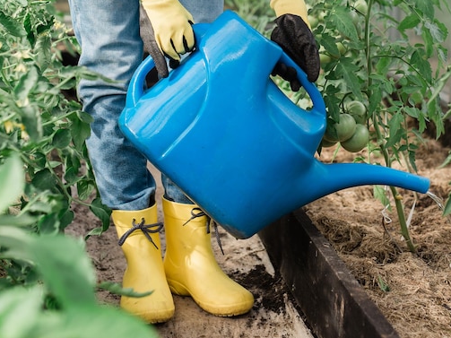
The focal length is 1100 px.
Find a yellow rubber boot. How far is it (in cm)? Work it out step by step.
Pixel: (143, 264)
Edges: (134, 211), (154, 323)
Span in the image = √((154 − 134)² + (323 − 211)²) = 114 px
Actual span ≈ 25.4 cm
Distance = focal length × actual span / span in the image = 1100 × 25.4 / 114 = 245.1 cm
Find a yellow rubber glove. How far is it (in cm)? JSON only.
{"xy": [166, 16], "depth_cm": 215.0}
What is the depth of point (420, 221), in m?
2.75
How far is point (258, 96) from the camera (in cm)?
208.8
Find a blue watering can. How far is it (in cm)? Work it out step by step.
Pixel: (240, 132)
Edges: (138, 70), (426, 191)
Span in the image = √((426 − 138)² + (191 − 70)²) = 312 px
Actual span ≈ 59.9 cm
Distance = focal length × actual span / span in the image = 1100 × 59.9 / 312 = 211.2 cm
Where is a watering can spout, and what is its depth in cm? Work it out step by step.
Pixel: (359, 177)
Edges: (307, 177), (428, 178)
Span in the image = √((428 − 307)² + (178 − 177)²) = 121 px
Actual span ≈ 24.2 cm
Distance = focal length × actual span / span in the image = 1100 × 24.2 / 121 = 220.0 cm
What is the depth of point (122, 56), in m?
2.36
